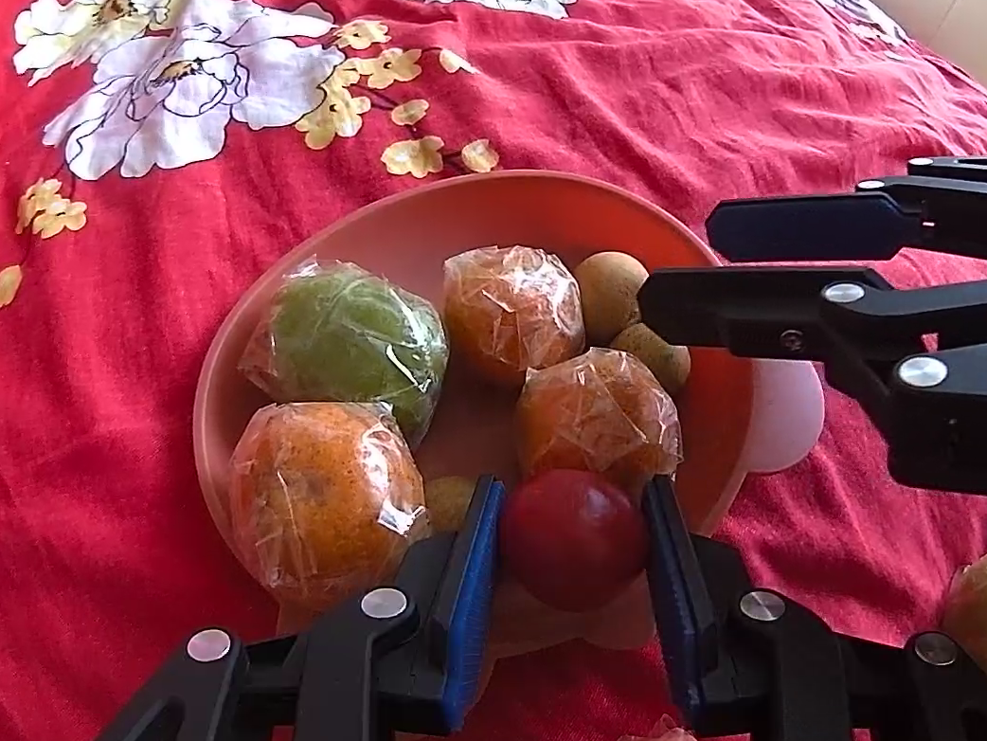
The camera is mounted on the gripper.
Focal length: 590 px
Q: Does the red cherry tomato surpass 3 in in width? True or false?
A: false
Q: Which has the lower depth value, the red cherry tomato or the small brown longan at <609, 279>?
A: red cherry tomato
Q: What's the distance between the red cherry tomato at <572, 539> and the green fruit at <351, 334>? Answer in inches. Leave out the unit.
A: 2.7
